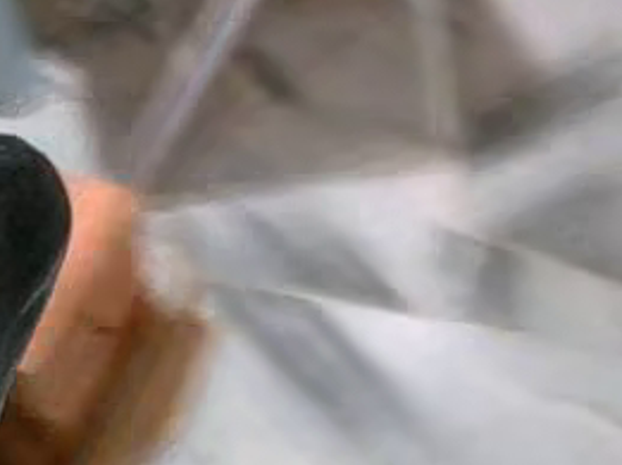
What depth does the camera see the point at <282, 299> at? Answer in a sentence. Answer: From where the picture was taken, the point at <282, 299> is about 1006 millimeters away.
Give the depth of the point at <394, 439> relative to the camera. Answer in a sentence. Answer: The point at <394, 439> lies at roughly 910 millimeters from the camera.
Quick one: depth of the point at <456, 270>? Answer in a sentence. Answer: The point at <456, 270> appears at a camera distance of 1037 millimeters.
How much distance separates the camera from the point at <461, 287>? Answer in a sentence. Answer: The camera depth at the point at <461, 287> is 1023 millimeters.
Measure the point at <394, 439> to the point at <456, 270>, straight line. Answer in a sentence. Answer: The point at <456, 270> lies at a distance from the point at <394, 439> of about 210 millimeters.
